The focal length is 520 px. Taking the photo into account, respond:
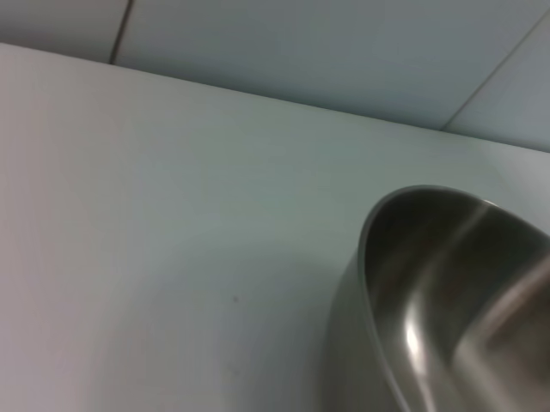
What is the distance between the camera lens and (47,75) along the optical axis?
0.352 metres

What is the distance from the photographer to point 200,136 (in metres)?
0.387

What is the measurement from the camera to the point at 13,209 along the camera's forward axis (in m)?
0.269

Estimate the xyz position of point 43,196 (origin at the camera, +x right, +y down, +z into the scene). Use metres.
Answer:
(-0.121, -0.006, 0.283)

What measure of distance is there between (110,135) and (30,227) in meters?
0.096

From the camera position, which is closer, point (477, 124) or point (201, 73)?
point (201, 73)

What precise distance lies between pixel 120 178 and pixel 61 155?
0.117ft

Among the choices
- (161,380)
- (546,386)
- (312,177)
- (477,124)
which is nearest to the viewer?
(161,380)

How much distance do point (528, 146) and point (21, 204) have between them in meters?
0.677

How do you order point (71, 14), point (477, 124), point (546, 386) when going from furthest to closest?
point (477, 124) → point (71, 14) → point (546, 386)

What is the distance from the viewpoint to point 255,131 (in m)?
0.427

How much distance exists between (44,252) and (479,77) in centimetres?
49.1

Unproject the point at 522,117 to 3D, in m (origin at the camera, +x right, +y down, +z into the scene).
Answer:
(0.321, -0.115, 0.668)

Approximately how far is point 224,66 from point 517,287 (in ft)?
0.929

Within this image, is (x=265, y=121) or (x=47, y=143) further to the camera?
(x=265, y=121)

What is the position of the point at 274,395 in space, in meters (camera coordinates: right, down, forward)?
(0.003, 0.095, 0.267)

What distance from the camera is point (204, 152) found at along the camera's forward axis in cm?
37.7

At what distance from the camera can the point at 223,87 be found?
465 mm

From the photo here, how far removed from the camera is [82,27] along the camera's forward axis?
0.378 metres

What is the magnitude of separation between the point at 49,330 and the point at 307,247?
6.96 inches

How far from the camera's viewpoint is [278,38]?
0.442 metres

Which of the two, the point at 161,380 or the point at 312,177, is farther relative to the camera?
the point at 312,177

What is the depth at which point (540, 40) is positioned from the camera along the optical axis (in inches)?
22.11
